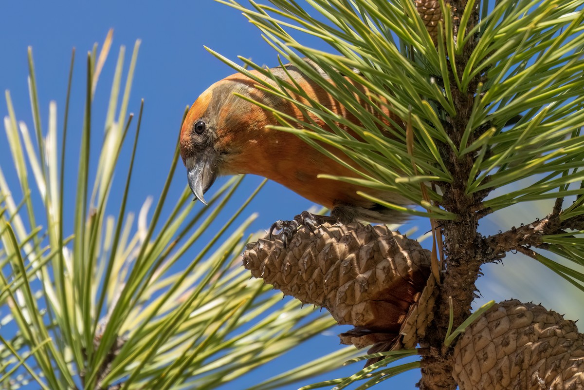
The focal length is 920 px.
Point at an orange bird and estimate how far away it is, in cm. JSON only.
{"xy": [276, 151], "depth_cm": 38.0}
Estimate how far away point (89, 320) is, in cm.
32.3
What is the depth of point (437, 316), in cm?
27.3
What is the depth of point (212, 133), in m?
0.416
